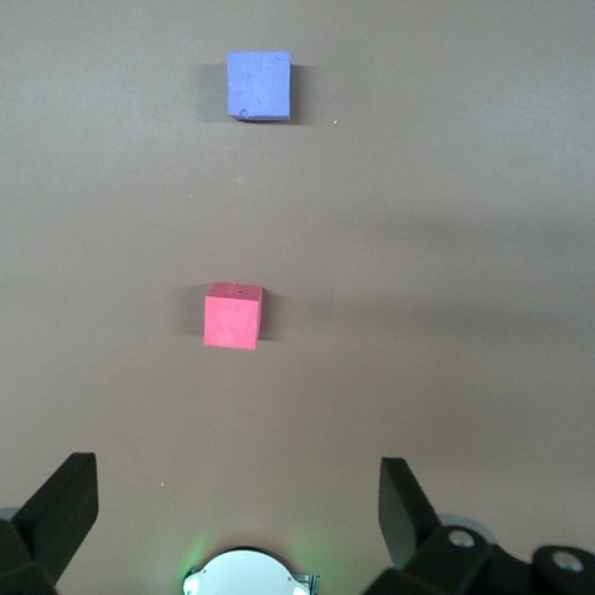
- Would a finger opening of 8 centimeters be too small for the pinkish-red cube @ (233, 306)?
- no
- Is the purple-blue cube @ (258, 74) under 3 centimeters wide?
- no
- On the screen, to get to the pinkish-red cube @ (233, 306), which vertical direction does the purple-blue cube @ (258, 74) need to take?
- down
